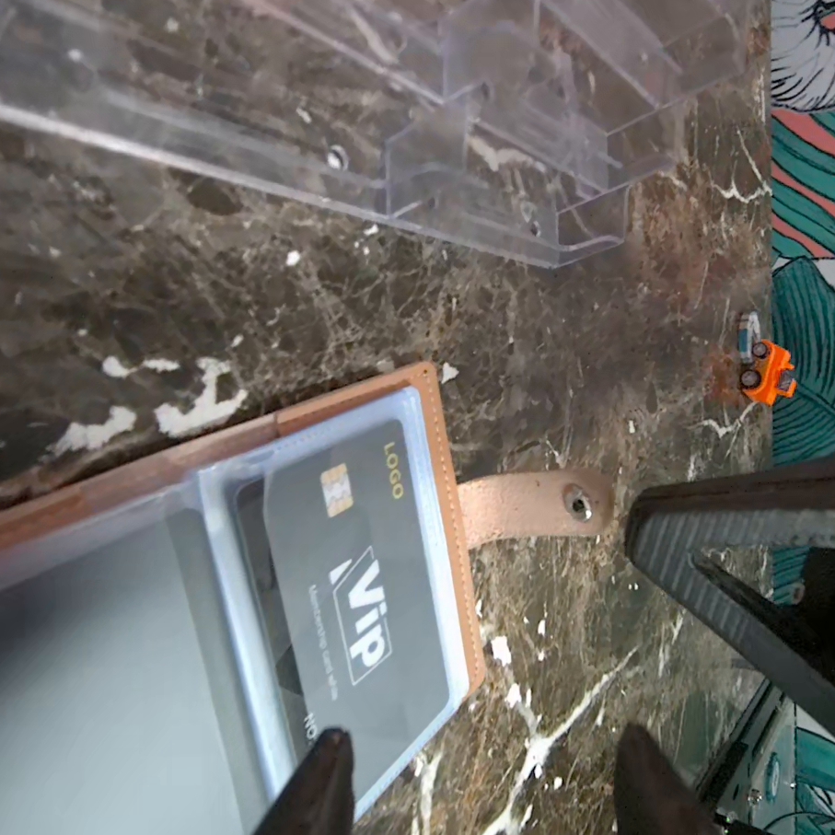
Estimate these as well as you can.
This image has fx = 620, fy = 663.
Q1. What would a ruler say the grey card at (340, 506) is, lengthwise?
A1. 8.5 cm

